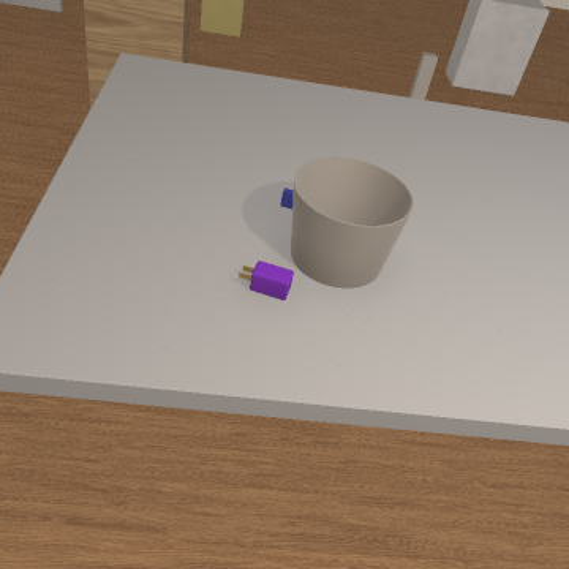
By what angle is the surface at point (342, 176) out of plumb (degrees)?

6 deg

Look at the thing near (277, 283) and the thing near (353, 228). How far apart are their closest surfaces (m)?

0.03 m

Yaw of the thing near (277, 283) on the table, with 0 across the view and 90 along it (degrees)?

16 deg

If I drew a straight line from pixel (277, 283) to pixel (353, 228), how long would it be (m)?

0.10 m

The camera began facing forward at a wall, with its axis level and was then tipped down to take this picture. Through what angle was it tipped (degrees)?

41 deg

